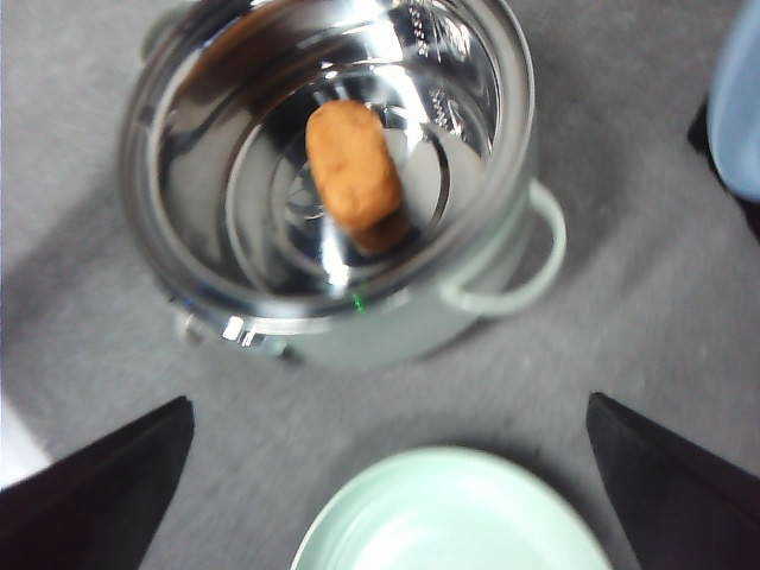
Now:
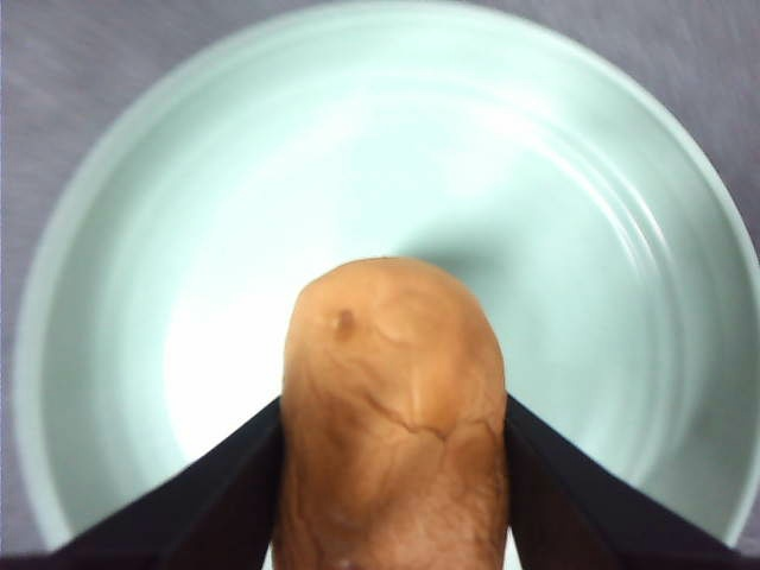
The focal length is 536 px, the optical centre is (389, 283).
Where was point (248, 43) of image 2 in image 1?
[401, 456]
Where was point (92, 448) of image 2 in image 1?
out of view
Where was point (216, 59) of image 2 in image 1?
[386, 462]
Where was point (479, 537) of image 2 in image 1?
out of view
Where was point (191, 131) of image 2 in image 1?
[371, 489]
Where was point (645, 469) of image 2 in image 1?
out of view
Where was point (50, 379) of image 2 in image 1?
out of view
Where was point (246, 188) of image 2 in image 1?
[391, 516]
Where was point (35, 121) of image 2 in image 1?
[299, 456]
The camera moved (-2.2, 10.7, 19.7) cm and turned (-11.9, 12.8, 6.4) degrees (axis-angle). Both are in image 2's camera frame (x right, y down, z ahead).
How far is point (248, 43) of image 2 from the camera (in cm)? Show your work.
Match in image 1: (401, 456)
Lens distortion: small
Without the rotation = (401, 456) rotated by (11.9, -12.8, -6.4) degrees = (295, 345)
Parallax in y = 345 - 43 = 302 px
Pixels from centre = 345 - 283 = 62 px
Depth = (focal length × move down - pixels from centre × move ahead) / parallax = (536 × 10.7 - 62 × 19.7) / 302 = (5735.2 - 1221.4) / 302 = 4513.8 / 302 = 14.9 cm
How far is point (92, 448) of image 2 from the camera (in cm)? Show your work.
Match in image 1: out of view, so can't triangulate
Depth ≈ 15.5 cm
